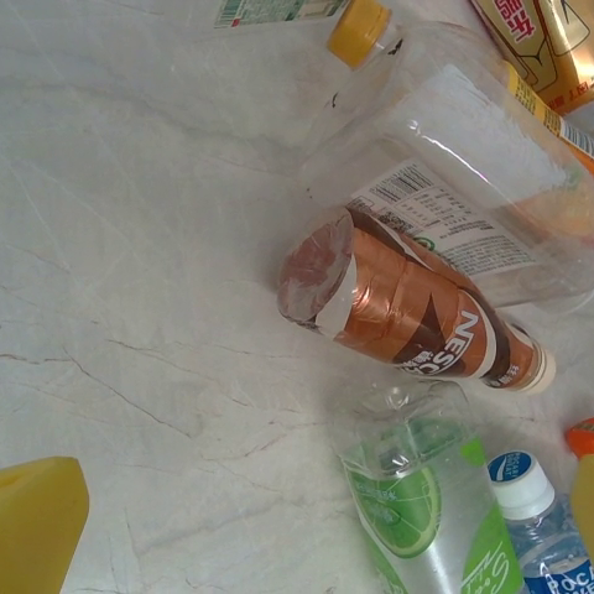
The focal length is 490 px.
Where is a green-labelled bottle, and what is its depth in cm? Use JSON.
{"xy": [425, 507], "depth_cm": 19.7}
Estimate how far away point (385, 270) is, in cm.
19.2
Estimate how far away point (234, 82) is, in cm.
24.1
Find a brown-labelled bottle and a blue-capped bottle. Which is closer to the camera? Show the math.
Brown-labelled bottle: pixel (418, 309), depth ≈ 20.1 cm
Blue-capped bottle: pixel (542, 532), depth ≈ 23.8 cm
Compare the depths: 20.1 < 23.8
Closer: brown-labelled bottle
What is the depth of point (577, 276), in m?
0.222
